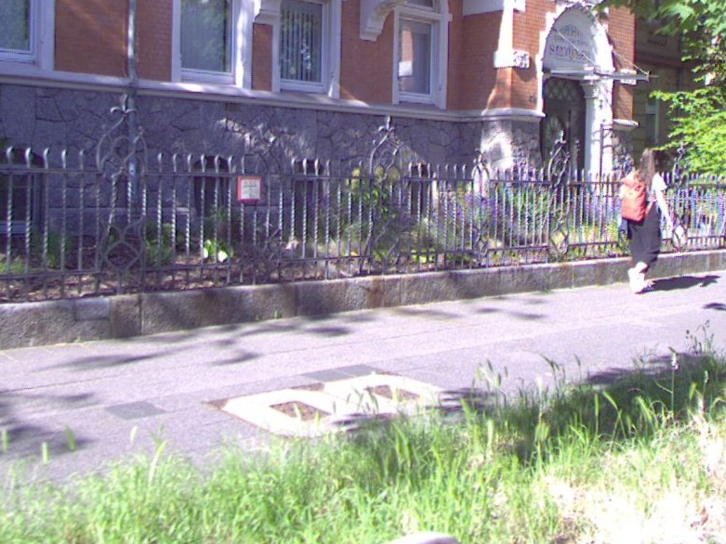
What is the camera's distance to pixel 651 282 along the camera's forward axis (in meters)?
11.5

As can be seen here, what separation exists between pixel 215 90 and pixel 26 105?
320 centimetres

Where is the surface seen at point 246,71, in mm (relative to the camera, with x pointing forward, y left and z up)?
(14970, 1924, 3191)

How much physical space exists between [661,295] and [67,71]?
8333 mm

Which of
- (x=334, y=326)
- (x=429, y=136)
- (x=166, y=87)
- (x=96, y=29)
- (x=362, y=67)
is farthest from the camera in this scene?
(x=429, y=136)

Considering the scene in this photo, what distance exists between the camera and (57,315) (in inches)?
264

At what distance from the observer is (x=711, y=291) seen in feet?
37.2

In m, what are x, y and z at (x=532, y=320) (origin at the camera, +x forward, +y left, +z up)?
(8.75, -1.56, -0.43)

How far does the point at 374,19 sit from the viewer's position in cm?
1657

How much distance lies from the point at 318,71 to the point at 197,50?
2.64 metres

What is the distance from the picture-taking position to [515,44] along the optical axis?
701 inches

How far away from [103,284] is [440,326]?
2916 mm

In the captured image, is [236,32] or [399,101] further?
[399,101]

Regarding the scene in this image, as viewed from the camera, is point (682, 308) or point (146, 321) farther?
point (682, 308)

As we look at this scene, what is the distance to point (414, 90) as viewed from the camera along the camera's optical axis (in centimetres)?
1804

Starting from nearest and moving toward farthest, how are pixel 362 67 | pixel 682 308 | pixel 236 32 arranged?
pixel 682 308, pixel 236 32, pixel 362 67

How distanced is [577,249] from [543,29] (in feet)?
24.8

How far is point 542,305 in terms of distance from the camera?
9.57 m

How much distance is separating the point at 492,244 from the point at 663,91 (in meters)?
11.3

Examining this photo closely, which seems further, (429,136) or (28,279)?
(429,136)

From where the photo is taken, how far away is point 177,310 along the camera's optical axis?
7.44 m

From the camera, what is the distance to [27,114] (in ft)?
40.6

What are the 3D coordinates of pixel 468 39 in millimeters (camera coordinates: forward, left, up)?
(18579, -2133, 4546)
